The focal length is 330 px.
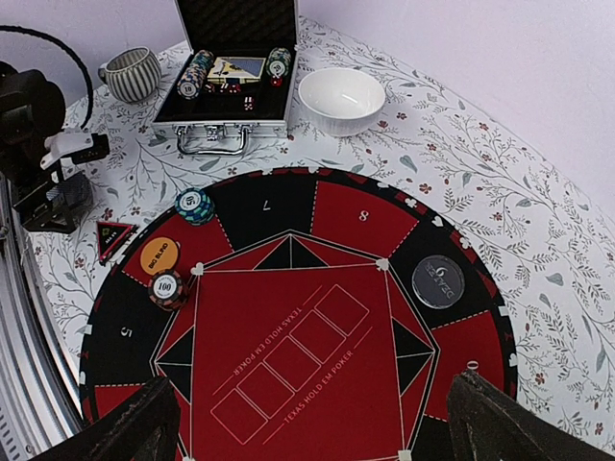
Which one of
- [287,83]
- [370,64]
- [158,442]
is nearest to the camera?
[158,442]

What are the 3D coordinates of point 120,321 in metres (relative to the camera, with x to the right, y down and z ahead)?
(-0.209, 0.103, 0.313)

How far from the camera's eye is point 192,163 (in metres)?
0.43

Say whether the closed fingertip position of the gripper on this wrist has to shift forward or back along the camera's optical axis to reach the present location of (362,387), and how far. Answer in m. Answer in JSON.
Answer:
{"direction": "forward", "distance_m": 0.191}

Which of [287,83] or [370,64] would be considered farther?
[370,64]

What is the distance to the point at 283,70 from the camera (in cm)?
49.9

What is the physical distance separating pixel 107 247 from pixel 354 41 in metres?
0.59

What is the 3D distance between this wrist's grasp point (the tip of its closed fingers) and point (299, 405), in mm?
216

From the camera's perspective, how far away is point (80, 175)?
0.39 m

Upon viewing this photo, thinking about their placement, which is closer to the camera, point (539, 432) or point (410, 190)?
point (539, 432)

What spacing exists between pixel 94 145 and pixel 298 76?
1.153 feet

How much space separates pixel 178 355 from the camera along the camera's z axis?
0.978ft

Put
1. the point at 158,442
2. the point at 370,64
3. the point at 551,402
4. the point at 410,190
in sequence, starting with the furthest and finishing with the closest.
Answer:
the point at 370,64, the point at 410,190, the point at 551,402, the point at 158,442

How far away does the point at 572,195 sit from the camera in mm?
405

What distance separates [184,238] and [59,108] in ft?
0.68

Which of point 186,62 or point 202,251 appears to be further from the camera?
point 186,62

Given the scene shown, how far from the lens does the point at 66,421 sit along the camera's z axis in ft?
0.82

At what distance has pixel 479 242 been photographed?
14.37 inches

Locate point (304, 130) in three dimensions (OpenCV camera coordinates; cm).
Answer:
(-0.7, -14.1, 45.7)

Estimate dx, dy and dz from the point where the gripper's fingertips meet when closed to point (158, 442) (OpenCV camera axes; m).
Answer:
(-0.047, 0.013, -0.016)

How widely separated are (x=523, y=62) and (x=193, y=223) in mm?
523

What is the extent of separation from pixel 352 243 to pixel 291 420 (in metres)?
0.20

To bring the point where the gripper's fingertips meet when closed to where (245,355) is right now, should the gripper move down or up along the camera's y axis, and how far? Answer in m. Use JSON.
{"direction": "down", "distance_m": 0.072}

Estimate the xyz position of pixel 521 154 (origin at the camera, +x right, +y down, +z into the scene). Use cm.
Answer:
(34.4, -12.0, 44.4)

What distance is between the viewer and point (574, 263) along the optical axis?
1.139 ft

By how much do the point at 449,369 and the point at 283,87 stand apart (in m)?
0.45

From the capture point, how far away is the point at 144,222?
0.38m
